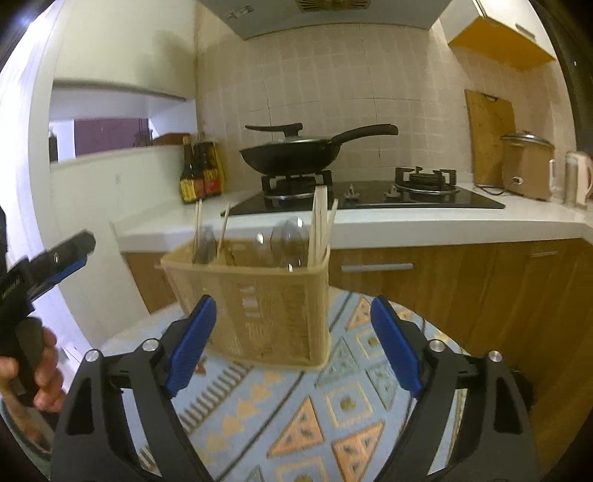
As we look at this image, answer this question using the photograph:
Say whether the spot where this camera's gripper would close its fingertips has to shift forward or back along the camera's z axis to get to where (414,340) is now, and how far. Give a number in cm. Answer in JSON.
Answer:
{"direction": "back", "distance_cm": 5.6}

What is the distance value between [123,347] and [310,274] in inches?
13.86

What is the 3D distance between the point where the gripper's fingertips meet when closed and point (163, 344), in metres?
0.08

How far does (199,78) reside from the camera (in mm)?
856

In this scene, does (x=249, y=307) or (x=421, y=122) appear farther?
(x=421, y=122)

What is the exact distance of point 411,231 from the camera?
377 millimetres

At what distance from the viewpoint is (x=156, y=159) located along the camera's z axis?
70.0 cm

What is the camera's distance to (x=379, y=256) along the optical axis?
1.367 ft

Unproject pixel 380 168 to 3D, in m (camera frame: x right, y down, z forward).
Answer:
(0.366, -0.309, 0.894)

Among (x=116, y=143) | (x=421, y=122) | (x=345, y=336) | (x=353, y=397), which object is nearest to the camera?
(x=353, y=397)

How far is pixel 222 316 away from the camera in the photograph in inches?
9.22

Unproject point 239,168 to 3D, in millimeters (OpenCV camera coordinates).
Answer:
(-259, -337, 1006)

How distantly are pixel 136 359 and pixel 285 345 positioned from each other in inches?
7.82

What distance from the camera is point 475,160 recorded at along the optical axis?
73.9 cm

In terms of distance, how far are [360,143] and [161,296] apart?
938mm

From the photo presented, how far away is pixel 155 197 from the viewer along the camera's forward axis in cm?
70.4

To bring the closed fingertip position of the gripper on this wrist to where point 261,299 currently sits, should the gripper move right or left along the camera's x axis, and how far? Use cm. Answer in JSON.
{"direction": "left", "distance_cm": 3.3}

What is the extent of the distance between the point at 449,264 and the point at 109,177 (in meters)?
0.92

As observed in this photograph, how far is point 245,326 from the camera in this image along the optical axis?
232 millimetres

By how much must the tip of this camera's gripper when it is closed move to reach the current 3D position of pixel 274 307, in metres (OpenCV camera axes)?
(-0.021, 0.027, 0.082)

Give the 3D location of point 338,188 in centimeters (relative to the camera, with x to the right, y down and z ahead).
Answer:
(14.0, -17.3, 72.2)

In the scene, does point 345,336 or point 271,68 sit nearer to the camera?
point 345,336

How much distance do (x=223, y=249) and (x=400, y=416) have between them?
28.6 cm

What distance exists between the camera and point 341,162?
3.013 feet

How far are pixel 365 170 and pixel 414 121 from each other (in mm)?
326

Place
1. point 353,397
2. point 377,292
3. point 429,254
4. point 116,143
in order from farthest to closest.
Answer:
point 116,143 → point 377,292 → point 429,254 → point 353,397
